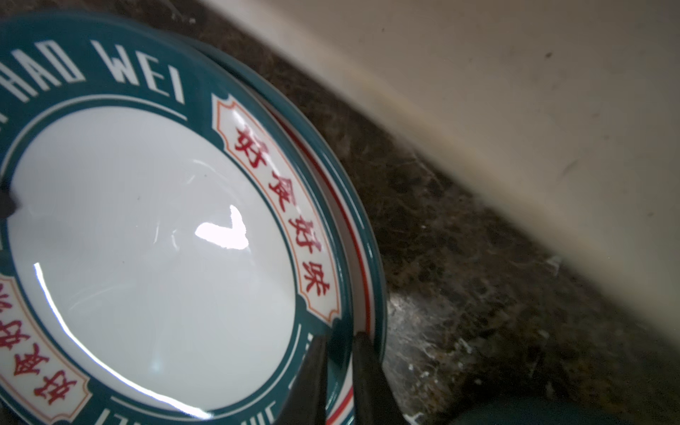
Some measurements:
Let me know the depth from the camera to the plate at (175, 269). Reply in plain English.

The plate at (175, 269) has a depth from the camera of 5 inches.

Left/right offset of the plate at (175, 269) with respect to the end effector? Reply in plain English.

For the fingers to line up with the plate at (175, 269), the hand should shift 3 inches left.

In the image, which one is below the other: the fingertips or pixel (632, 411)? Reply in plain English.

Pixel (632, 411) appears below the fingertips in the image.

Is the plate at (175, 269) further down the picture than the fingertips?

No.

